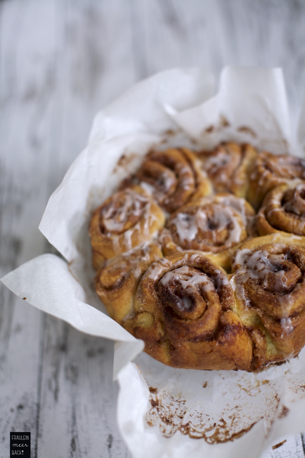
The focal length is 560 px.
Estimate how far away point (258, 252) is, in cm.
40.6
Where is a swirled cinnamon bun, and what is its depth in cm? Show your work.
Pixel: (190, 315)
Edges: (149, 268), (241, 368)
Apparent span = √((241 − 149)² + (368 − 268)²) = 136 px
Physical span ≈ 9.5 cm
Distance = focal length × physical span ÷ apparent span = 560 × 9.5 ÷ 136 = 39.1 cm
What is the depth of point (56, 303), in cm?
39.2
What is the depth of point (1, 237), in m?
0.534
